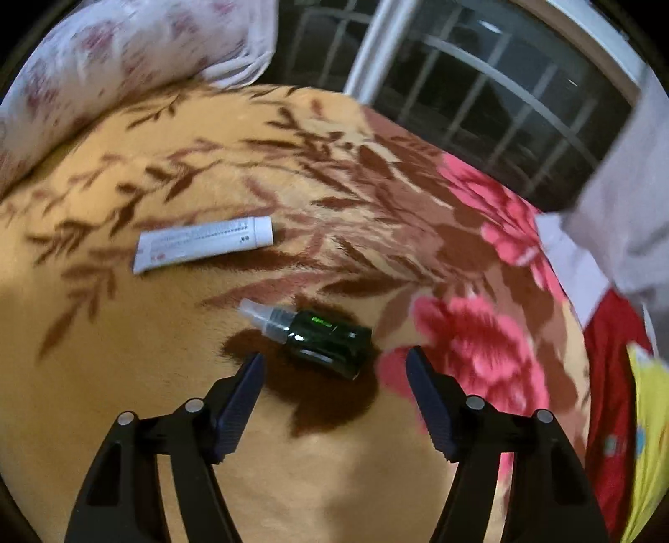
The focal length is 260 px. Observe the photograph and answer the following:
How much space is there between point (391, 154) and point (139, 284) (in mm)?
354

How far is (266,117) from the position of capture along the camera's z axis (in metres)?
0.308

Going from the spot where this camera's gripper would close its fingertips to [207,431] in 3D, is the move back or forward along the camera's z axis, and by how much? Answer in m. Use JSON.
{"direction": "back", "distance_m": 0.064}

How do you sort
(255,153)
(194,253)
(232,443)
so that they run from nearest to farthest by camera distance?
(232,443)
(194,253)
(255,153)

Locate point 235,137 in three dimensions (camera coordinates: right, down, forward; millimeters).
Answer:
(-130, -195, 268)

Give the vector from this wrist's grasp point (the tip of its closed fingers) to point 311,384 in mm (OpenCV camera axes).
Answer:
(-17, 24, 26)

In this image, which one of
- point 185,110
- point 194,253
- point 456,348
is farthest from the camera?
point 185,110

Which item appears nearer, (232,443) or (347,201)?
(232,443)

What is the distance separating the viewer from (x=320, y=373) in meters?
0.160

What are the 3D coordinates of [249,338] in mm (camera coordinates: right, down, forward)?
(-57, 32, 159)

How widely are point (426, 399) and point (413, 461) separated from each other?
0.090m

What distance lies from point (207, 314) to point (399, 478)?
0.553 ft

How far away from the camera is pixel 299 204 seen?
226 millimetres

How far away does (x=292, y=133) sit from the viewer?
30.0 centimetres

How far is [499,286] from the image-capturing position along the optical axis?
25.9 centimetres

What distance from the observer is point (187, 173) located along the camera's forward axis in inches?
8.08

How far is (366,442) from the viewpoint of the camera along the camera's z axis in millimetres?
142

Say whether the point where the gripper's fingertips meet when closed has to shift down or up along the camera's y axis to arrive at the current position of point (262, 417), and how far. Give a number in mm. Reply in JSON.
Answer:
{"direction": "down", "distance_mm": 41}

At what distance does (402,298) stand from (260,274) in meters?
0.112

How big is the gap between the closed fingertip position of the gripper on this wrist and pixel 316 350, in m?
0.023

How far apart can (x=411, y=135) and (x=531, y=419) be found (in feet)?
1.521

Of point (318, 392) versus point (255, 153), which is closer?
point (318, 392)

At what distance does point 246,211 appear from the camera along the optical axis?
204 mm

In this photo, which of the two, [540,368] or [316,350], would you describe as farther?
[540,368]

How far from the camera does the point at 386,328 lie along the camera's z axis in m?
0.187

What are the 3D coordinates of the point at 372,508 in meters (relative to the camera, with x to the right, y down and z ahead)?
(0.022, 0.136, 0.116)
